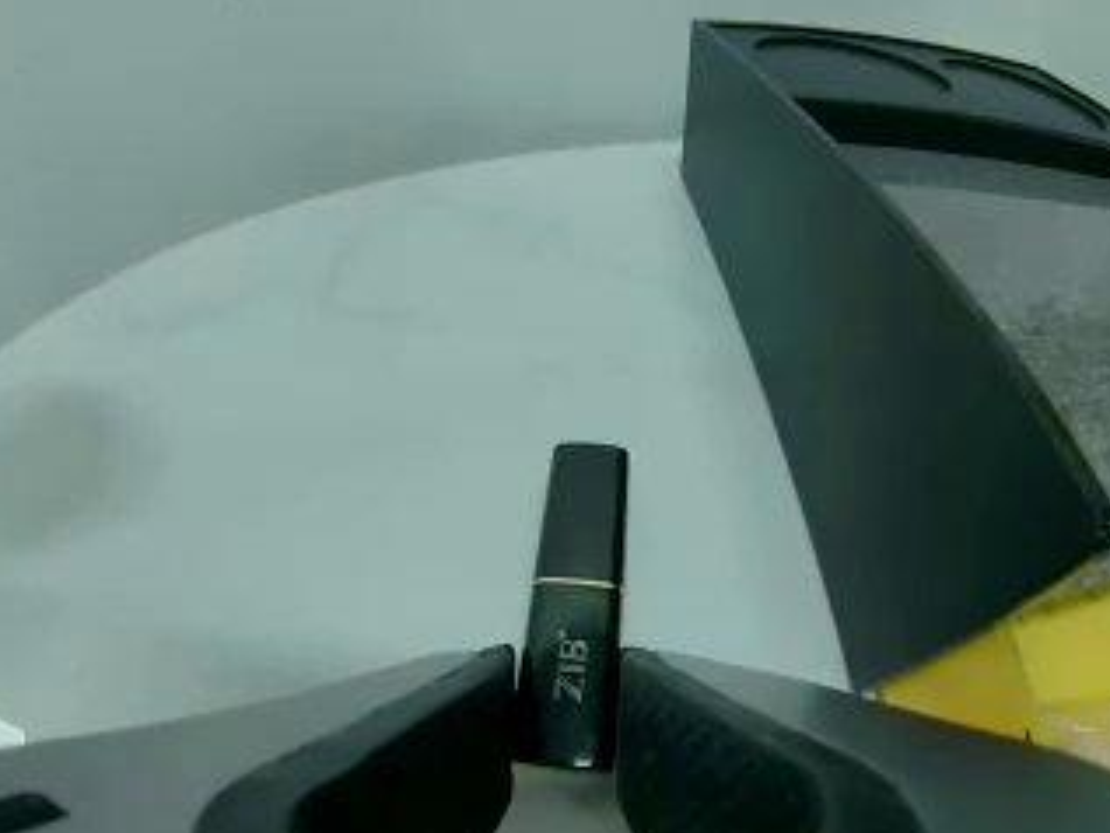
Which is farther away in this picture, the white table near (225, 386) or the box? white table
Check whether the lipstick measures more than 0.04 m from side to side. no
